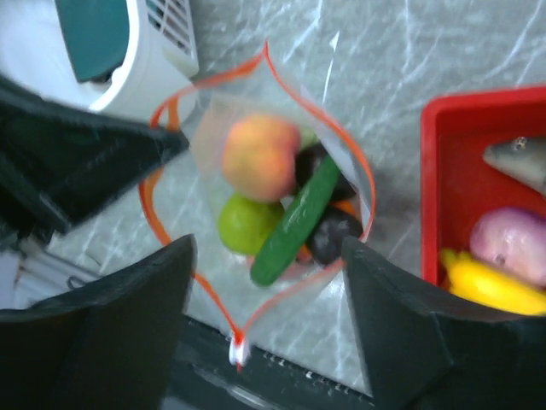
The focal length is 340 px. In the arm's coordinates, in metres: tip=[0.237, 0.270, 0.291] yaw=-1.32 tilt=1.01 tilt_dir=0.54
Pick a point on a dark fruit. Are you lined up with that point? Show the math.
Dark fruit: at (310, 158)
Where the gripper would land, going straight down: (373, 233)
Gap right in the image ≈ -0.032 m
Gap up in the image ≈ 0.069 m
Image right, in the arm's axes = (cos(yaw), sin(yaw)) = (cos(-1.32), sin(-1.32)) = (0.248, -0.969)
Image up, in the arm's axes = (-sin(yaw), cos(yaw)) = (0.969, 0.248)
Move = gap right × image right + gap up × image up = -0.032 × (0.248, -0.969) + 0.069 × (0.969, 0.248) = (0.059, 0.048) m
New position = tip + move = (0.237, 0.270) + (0.059, 0.048) = (0.296, 0.318) m
Distance to move = √(0.059² + 0.048²) = 0.076 m
Lined up (within 0.02 m)? 0.076 ≥ 0.02, so no
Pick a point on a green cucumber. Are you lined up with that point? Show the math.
Green cucumber: at (281, 247)
Where the gripper would land, going straight down: (373, 233)
Gap right in the image ≈ -0.052 m
Gap up in the image ≈ -0.009 m
Image right, in the arm's axes = (cos(yaw), sin(yaw)) = (cos(-1.32), sin(-1.32)) = (0.248, -0.969)
Image up, in the arm's axes = (-sin(yaw), cos(yaw)) = (0.969, 0.248)
Move = gap right × image right + gap up × image up = -0.052 × (0.248, -0.969) + (-0.009) × (0.969, 0.248) = (-0.022, 0.048) m
New position = tip + move = (0.237, 0.270) + (-0.022, 0.048) = (0.215, 0.318) m
Distance to move = √((-0.022)² + 0.048²) = 0.053 m
Lined up (within 0.02 m)? 0.053 ≥ 0.02, so no
